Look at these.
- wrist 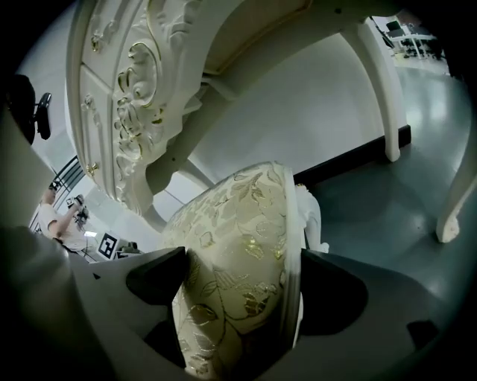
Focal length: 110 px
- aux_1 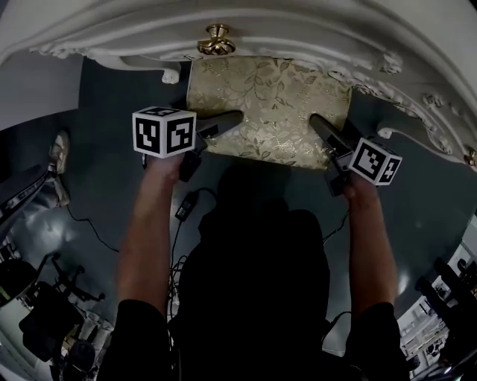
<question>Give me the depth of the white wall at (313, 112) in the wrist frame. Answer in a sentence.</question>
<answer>In camera coordinates, the white wall at (313, 112) in the wrist frame has a depth of 30.4 centimeters.</answer>
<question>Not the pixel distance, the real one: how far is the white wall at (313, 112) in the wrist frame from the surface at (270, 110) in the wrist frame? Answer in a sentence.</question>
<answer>Between the white wall at (313, 112) in the wrist frame and the surface at (270, 110) in the wrist frame, the distance is 15.3 centimeters.</answer>
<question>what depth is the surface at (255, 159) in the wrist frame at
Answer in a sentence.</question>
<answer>The z-distance from the camera to the surface at (255, 159) in the wrist frame is 51.5 centimeters.</answer>
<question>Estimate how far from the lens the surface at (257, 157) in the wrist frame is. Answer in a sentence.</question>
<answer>Seen from the camera, the surface at (257, 157) in the wrist frame lies at a depth of 50.8 centimeters.</answer>
